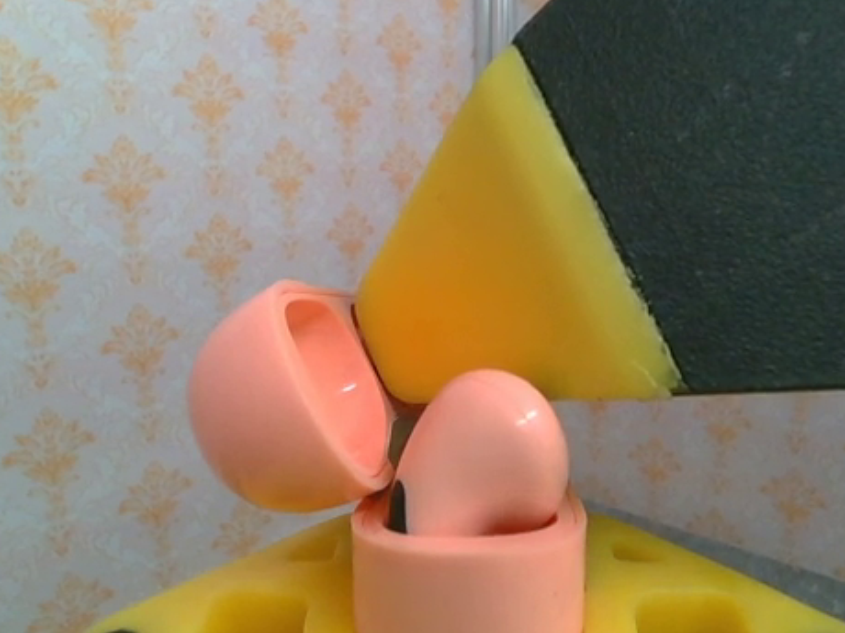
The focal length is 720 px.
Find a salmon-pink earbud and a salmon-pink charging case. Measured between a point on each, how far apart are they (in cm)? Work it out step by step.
Salmon-pink earbud: at (485, 463), depth ~ 6.5 cm
Salmon-pink charging case: at (291, 408), depth ~ 7.3 cm
Offset across the image ~ 2.0 cm
Depth offset = 7.3 - 6.5 = 0.8 cm
Straight-line distance = sqrt(offset across the image**2 + depth offset**2) = sqrt(2.0**2 + 0.8**2) = 2.2 cm
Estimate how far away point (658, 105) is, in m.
0.062
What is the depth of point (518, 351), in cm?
7.1
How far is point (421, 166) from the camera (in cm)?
75.9
